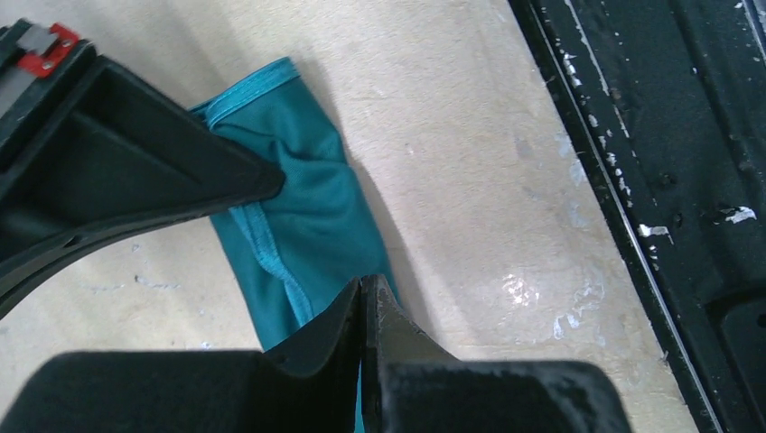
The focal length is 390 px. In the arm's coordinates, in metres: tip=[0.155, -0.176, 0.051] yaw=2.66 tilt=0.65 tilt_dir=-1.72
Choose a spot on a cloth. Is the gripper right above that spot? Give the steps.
Cloth: at (302, 241)
Spot straight below the gripper: (394, 252)
Error right in the picture ≈ -0.040 m
Error up in the picture ≈ 0.007 m
Picture right, in the arm's axes = (cos(yaw), sin(yaw)) = (cos(2.66), sin(2.66)) = (-0.886, 0.463)
Picture up, in the arm's axes = (-sin(yaw), cos(yaw)) = (-0.463, -0.886)
Move = error right × picture right + error up × picture up = -0.040 × (-0.886, 0.463) + 0.007 × (-0.463, -0.886) = (0.032, -0.025) m
New position = tip + move = (0.155, -0.176) + (0.032, -0.025) = (0.187, -0.201) m
Distance to move = √(0.032² + (-0.025)²) = 0.041 m
Lined up (within 0.02 m)? 0.041 ≥ 0.02, so no
